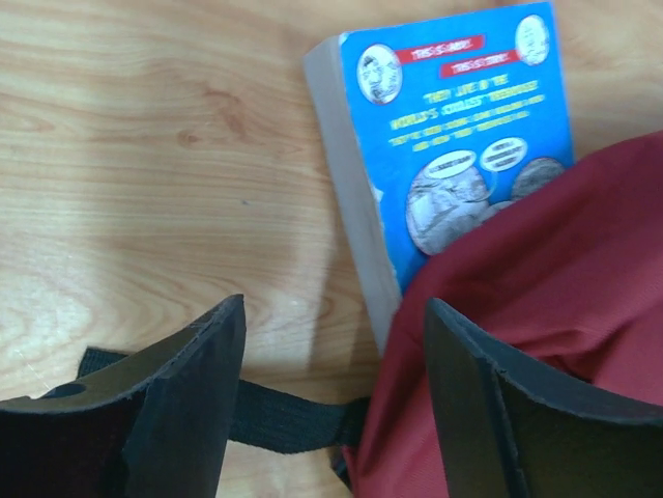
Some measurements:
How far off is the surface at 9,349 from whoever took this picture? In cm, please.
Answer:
~16.4 cm
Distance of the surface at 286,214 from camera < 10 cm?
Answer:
no
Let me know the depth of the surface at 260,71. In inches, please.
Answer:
~7.5 in
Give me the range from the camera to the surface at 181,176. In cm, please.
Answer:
~18.1 cm
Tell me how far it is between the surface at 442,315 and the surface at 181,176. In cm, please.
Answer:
~11.8 cm
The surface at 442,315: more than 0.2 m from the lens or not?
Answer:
no
